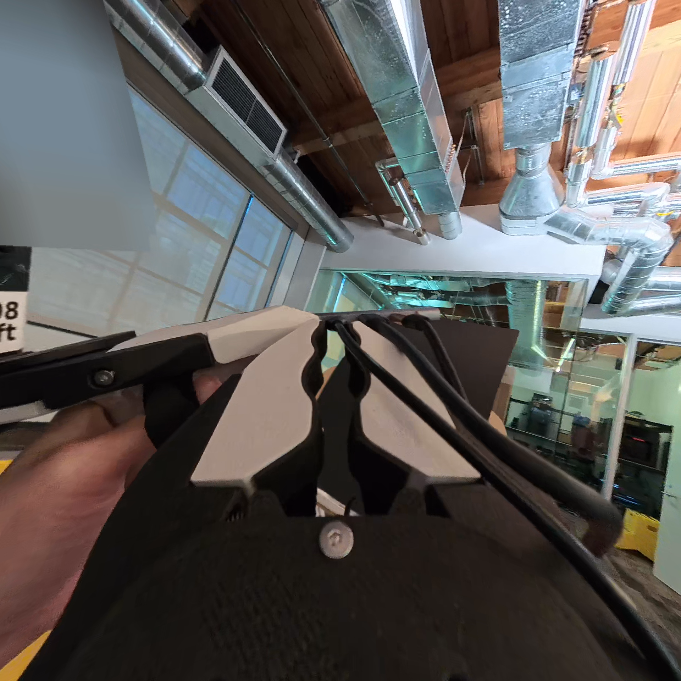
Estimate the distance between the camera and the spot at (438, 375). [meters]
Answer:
0.09
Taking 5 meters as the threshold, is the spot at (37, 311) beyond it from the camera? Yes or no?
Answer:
No
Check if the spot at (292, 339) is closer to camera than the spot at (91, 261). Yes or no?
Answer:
Yes
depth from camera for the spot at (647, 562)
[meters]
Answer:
3.51
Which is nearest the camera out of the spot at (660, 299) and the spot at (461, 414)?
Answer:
spot at (461, 414)
